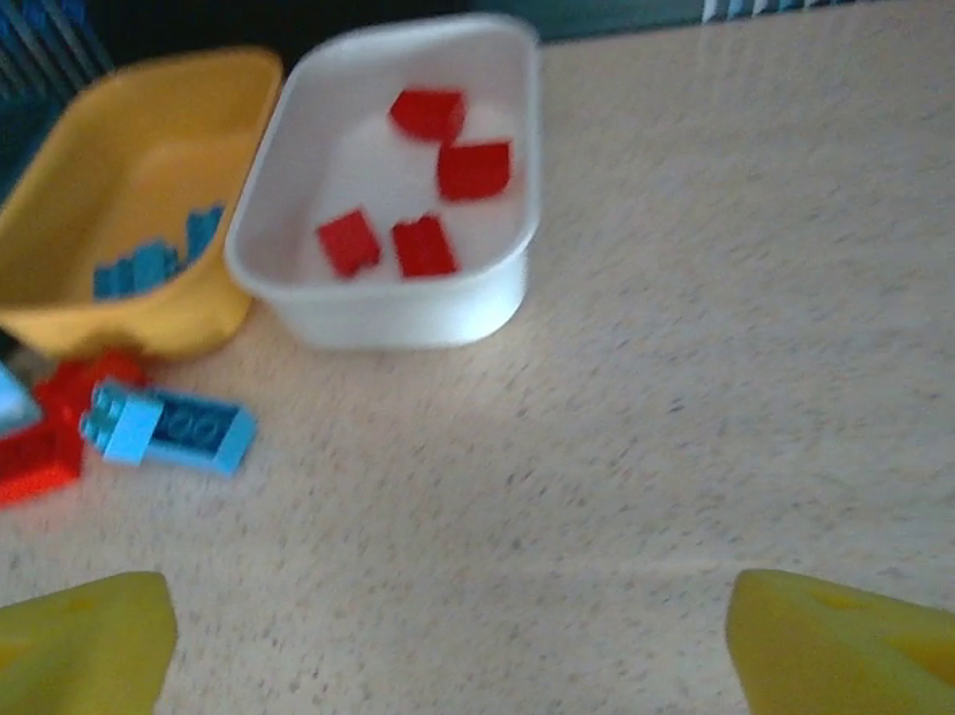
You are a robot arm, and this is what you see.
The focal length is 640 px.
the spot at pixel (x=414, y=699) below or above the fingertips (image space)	below
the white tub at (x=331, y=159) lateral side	left
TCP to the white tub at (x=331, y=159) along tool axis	40 centimeters
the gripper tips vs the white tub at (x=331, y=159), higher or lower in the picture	lower
